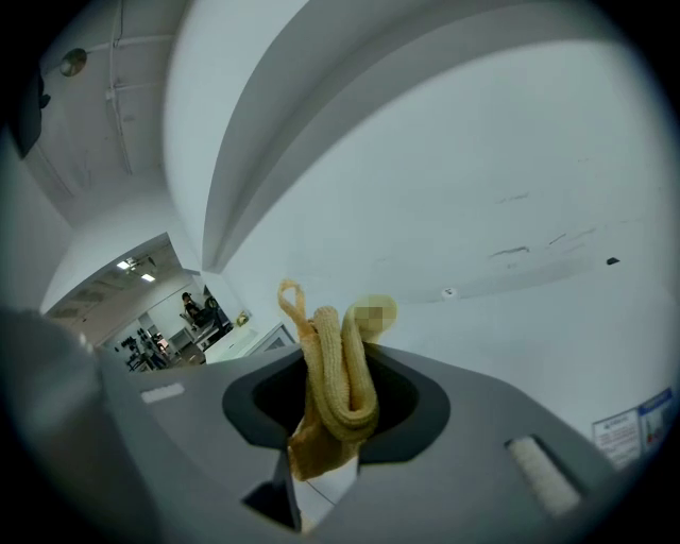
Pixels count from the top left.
How much distance separates the camera from point (335,360)? (Unit: centimeters) Around 8.0 centimetres
What's the extra depth of point (208,327) beyond point (242,397)? (Unit: centimeters) Around 215.0 centimetres
Work out whether point (247,372) or point (429,183) is the more distant one. Point (429,183)
What's the depth of point (218,295) in this frame? (Unit: centimeters) Around 170.9 centimetres
Not the pixel distance, the real one: how far is point (218,295) from point (335,360)? (Unit: centimeters) Around 224.8 centimetres
Depth to point (300,231), please. (Unit: centimeters) Around 53.4 centimetres
